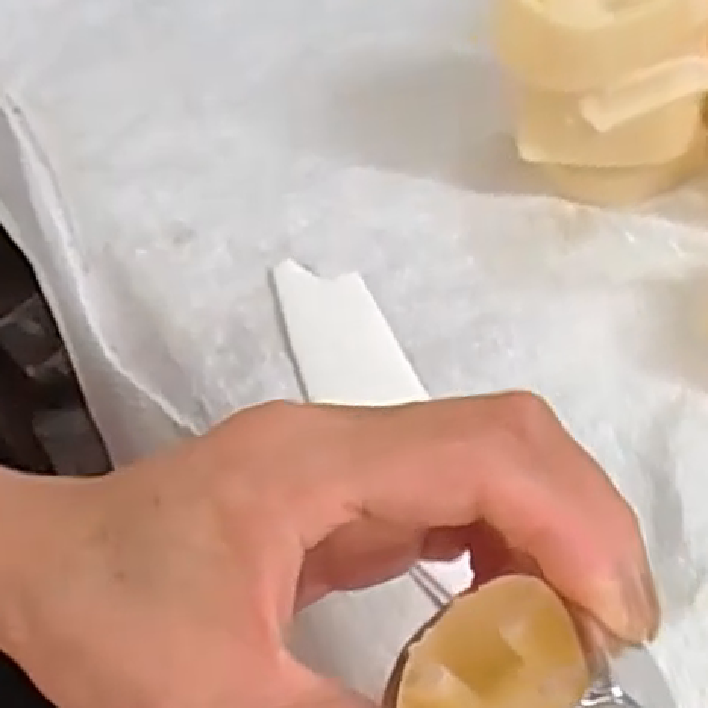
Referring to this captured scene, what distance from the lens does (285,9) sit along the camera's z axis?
42.5 centimetres

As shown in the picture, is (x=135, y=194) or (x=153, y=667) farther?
(x=135, y=194)

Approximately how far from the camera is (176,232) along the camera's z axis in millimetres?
356

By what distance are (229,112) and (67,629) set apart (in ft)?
0.80

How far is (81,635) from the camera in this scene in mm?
188

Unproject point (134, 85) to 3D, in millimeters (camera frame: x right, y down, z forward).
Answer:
(-81, -99, 397)

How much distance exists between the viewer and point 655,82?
1.042ft

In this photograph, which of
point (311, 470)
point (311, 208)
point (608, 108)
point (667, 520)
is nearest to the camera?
point (311, 470)

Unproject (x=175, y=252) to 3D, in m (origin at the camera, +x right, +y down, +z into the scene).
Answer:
(-0.060, -0.033, 0.354)

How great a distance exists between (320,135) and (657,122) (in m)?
0.12

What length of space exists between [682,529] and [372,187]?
0.16m

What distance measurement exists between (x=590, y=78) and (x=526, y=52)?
2.2cm

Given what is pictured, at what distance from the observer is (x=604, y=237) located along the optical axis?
0.34 metres

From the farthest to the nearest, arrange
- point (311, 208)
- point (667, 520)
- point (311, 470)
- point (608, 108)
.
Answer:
point (311, 208), point (608, 108), point (667, 520), point (311, 470)

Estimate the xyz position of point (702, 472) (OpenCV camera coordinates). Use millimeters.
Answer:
(102, 35, 289)

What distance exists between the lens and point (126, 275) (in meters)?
0.36

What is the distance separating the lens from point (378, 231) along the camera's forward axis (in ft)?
1.15

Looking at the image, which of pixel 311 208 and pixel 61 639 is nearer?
pixel 61 639

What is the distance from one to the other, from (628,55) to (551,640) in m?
0.20

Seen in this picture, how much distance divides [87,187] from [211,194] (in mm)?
44

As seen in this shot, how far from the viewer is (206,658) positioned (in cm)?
18.5

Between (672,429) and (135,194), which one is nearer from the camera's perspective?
(672,429)

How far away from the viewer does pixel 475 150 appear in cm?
36.2
